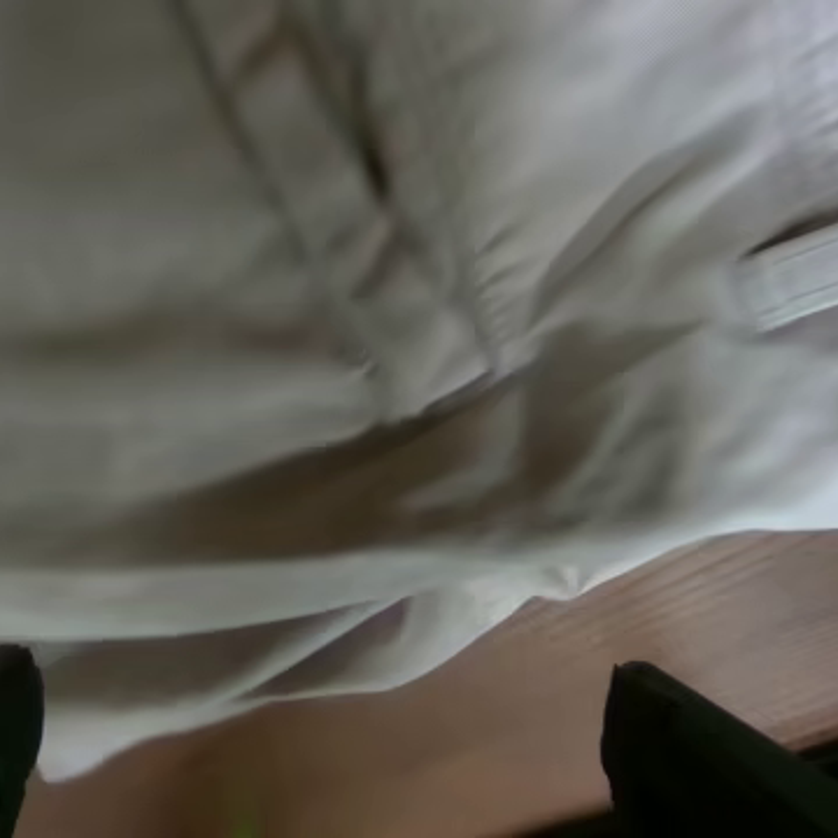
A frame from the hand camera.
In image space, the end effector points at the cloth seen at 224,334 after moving up.
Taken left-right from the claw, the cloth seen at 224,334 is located 1 in to the left.
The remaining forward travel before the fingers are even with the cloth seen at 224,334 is 4 in.
